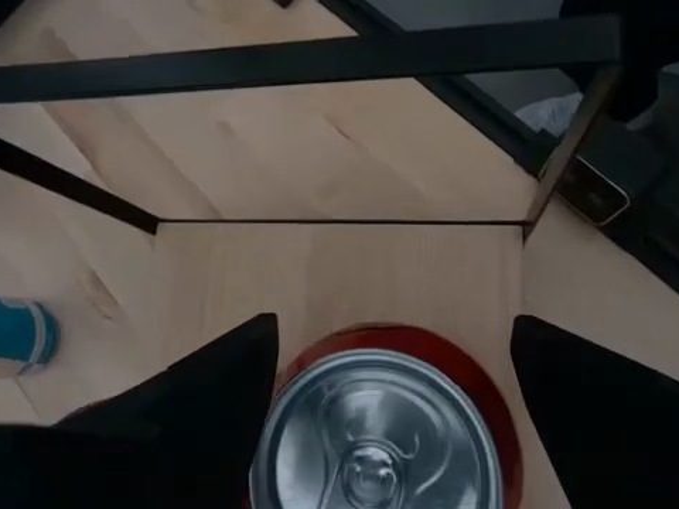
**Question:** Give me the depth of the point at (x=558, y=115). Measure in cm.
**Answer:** About 25.8 cm from the camera.

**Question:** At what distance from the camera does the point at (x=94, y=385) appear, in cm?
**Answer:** About 30.4 cm from the camera.

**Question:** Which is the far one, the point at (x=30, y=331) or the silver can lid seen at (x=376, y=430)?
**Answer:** That's the point at (x=30, y=331).

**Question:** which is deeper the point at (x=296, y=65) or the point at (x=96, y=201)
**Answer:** That would be the point at (x=96, y=201).

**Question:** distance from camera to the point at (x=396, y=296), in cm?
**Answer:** I'd estimate 22.0 cm.

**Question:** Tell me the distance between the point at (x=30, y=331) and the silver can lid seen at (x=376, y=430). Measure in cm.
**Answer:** About 28.5 cm apart.

